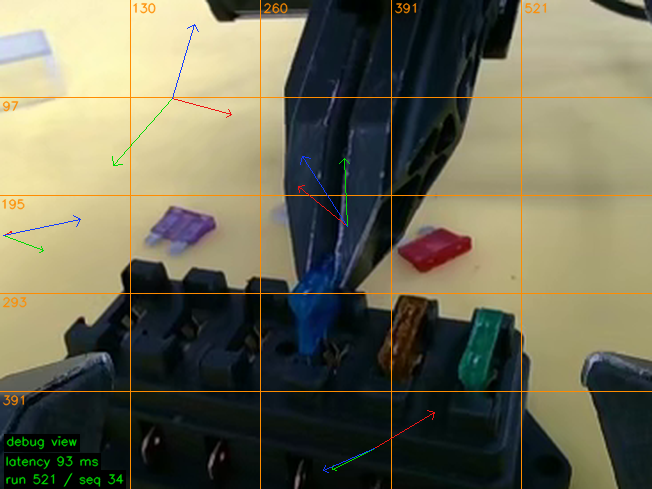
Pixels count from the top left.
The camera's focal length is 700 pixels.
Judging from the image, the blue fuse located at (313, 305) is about 1.7 centimeters long.
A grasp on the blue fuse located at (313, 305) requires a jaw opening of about 1.0 centimeters.
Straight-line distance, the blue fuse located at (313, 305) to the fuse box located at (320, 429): 2.4 centimeters.
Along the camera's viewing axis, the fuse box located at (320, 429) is 13.1 centimeters out.
